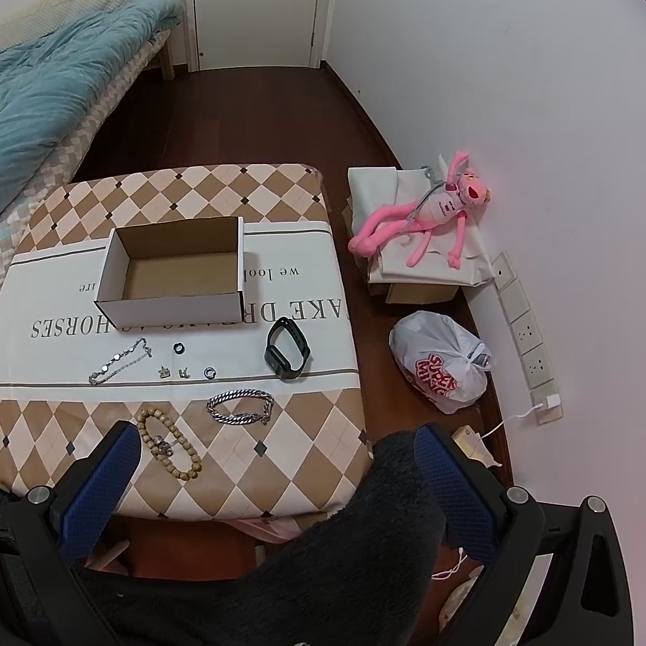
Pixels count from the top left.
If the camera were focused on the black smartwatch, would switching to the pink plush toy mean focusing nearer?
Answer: No.
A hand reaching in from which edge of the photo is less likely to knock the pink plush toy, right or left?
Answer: Left.
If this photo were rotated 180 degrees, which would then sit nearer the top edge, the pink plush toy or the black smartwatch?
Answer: The black smartwatch.
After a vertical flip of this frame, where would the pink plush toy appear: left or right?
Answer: Right.
